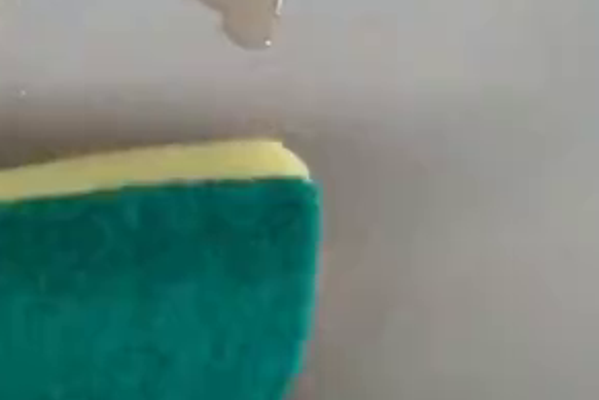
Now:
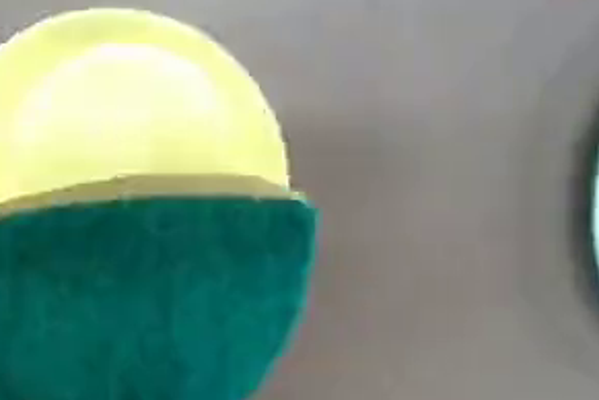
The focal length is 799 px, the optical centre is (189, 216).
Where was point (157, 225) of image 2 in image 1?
moved
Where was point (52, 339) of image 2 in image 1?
moved
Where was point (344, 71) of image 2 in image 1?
out of view
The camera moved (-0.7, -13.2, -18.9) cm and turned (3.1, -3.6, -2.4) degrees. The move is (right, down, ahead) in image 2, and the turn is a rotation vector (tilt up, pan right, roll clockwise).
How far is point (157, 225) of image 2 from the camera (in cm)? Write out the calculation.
Same point in image 1: it moved, so can't triangulate
Depth by eye ≈ 12.0 cm
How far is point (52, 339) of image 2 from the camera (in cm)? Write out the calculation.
Same point in image 1: it moved, so can't triangulate
Depth by eye ≈ 12.2 cm
